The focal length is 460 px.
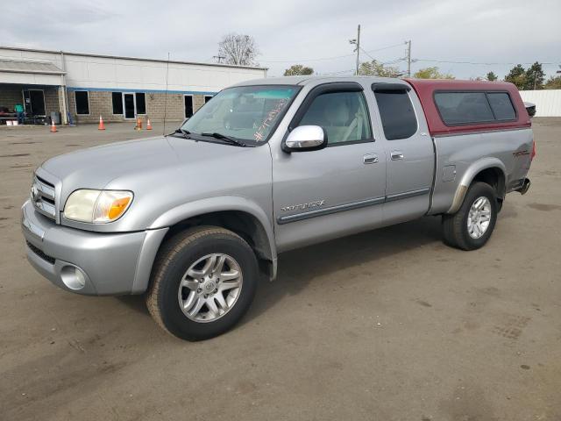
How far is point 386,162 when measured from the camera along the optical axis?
13.6ft

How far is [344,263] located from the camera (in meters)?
4.83

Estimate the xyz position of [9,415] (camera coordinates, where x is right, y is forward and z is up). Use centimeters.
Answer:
(-148, 252, -111)

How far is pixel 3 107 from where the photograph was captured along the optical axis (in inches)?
1136

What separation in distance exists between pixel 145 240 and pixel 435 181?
3.02m

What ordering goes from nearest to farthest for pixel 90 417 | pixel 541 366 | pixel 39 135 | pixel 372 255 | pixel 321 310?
1. pixel 90 417
2. pixel 541 366
3. pixel 321 310
4. pixel 372 255
5. pixel 39 135

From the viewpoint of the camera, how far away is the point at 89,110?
31.9 meters

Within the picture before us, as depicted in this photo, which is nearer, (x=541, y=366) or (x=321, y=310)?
(x=541, y=366)

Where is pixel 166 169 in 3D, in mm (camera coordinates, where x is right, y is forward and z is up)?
(-749, 3053, 269)

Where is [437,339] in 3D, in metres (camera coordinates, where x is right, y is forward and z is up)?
(1.12, 3.31, -0.92)

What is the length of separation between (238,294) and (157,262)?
66cm

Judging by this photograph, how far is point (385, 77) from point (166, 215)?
9.15ft

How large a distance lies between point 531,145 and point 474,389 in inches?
158

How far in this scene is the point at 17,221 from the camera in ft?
20.8

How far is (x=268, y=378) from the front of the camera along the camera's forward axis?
2.87 metres

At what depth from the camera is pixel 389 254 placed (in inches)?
202

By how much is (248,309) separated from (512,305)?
2212 millimetres

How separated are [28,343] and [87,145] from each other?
15.0 metres

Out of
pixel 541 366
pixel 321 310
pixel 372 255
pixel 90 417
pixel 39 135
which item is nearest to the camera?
pixel 90 417

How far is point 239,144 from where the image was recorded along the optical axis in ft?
11.6

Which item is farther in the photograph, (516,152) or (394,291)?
(516,152)

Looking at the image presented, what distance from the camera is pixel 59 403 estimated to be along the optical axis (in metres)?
2.62

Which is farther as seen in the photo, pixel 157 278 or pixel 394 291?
pixel 394 291
